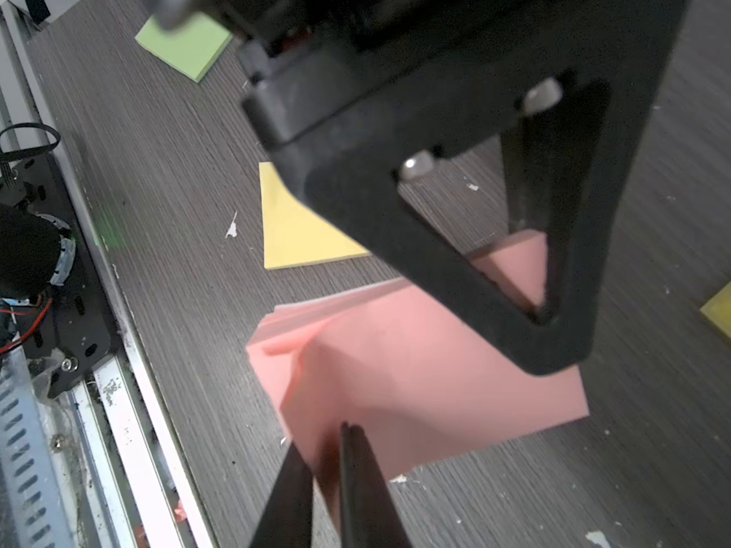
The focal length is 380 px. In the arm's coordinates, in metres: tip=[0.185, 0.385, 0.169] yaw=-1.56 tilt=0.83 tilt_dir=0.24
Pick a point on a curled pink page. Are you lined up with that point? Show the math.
Curled pink page: at (368, 356)
Going straight down, the gripper lands at: (338, 443)
Gap right in the image ≈ 0.009 m
Gap up in the image ≈ 0.019 m
Image right, in the arm's axes = (cos(yaw), sin(yaw)) = (cos(-1.56), sin(-1.56)) = (0.011, -1.000)
Image up, in the arm's axes = (-sin(yaw), cos(yaw)) = (1.000, 0.011)
Move = gap right * image right + gap up * image up = 0.009 * (0.011, -1.000) + 0.019 * (1.000, 0.011) = (0.019, -0.009) m
Goal = tip + move = (0.185, 0.385) + (0.019, -0.009) = (0.204, 0.376) m
Length of the move = sqrt(0.019^2 + (-0.009)^2) = 0.021 m
Lined up (within 0.02 m)? 0.021 >= 0.02, so no
